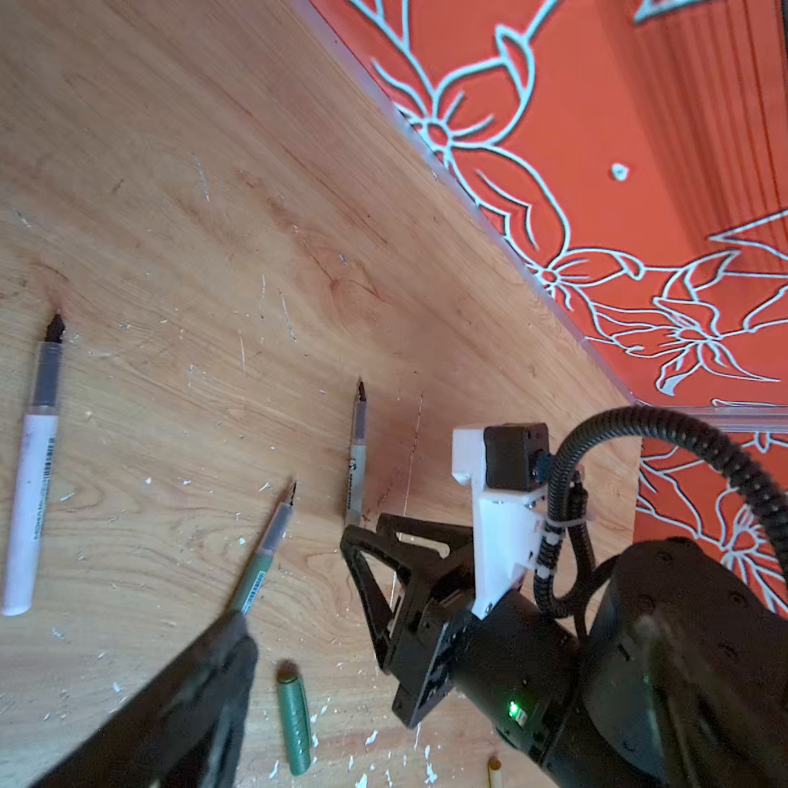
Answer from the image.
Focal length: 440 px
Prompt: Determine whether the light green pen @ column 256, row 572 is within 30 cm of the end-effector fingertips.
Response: yes

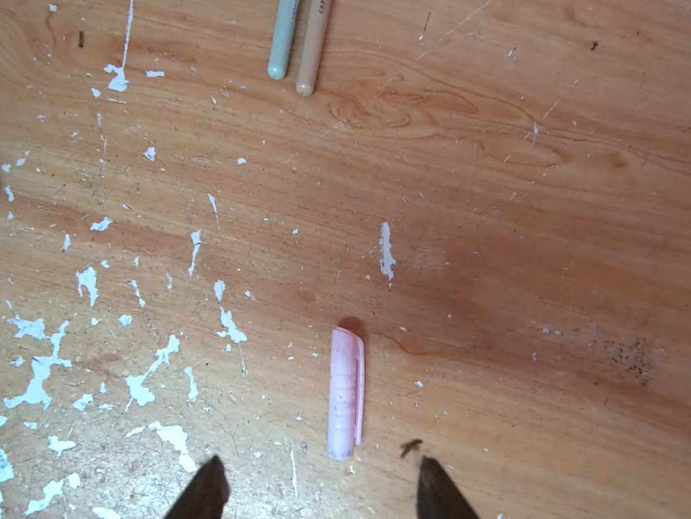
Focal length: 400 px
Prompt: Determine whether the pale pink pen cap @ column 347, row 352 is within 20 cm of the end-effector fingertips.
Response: yes

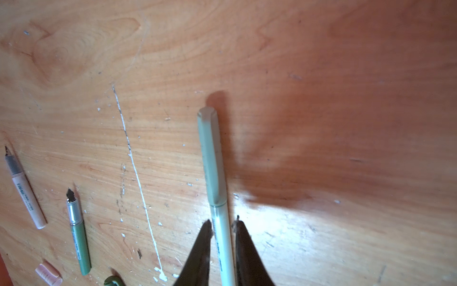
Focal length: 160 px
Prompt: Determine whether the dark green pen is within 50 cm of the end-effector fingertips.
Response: yes

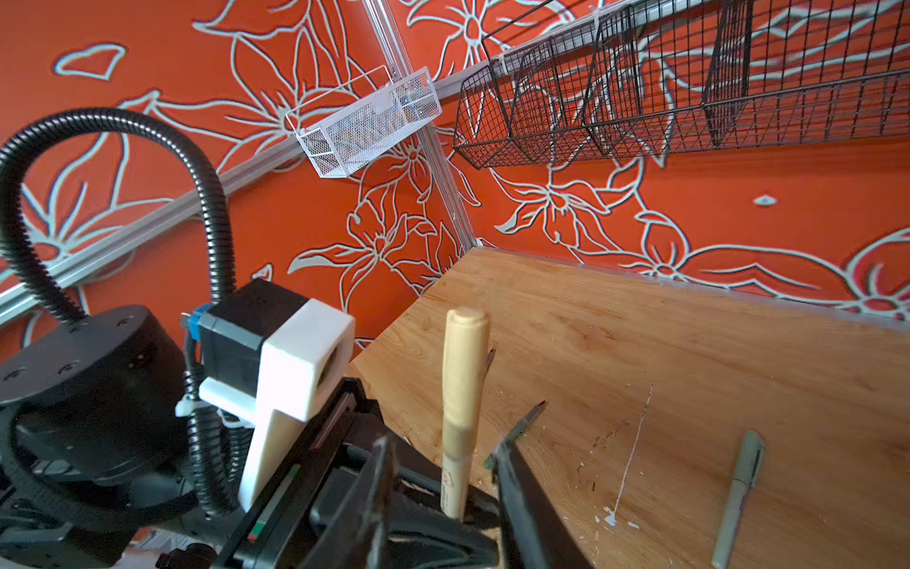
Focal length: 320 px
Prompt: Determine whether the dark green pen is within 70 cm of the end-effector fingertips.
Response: yes

